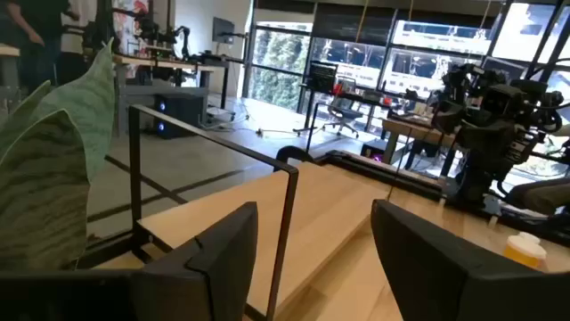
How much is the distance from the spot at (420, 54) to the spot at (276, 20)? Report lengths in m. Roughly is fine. 2.1
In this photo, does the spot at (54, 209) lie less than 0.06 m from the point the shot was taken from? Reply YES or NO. NO.
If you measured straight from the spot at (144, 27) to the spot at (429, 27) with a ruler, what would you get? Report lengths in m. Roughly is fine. 3.4
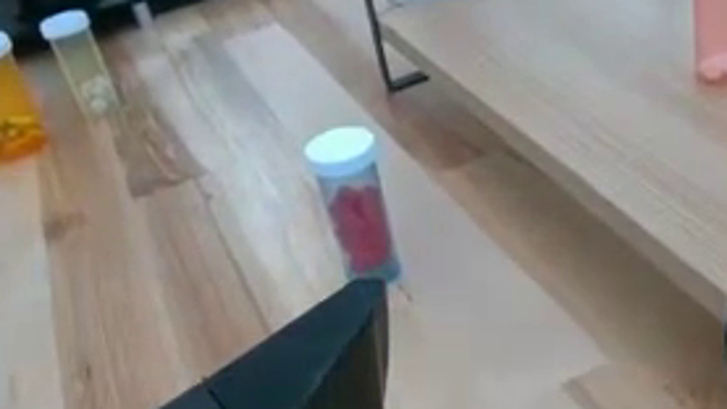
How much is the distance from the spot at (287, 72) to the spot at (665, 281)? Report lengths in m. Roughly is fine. 0.3
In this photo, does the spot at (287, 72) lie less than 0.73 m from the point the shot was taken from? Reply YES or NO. YES.
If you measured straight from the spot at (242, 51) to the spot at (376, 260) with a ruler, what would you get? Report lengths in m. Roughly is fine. 0.3
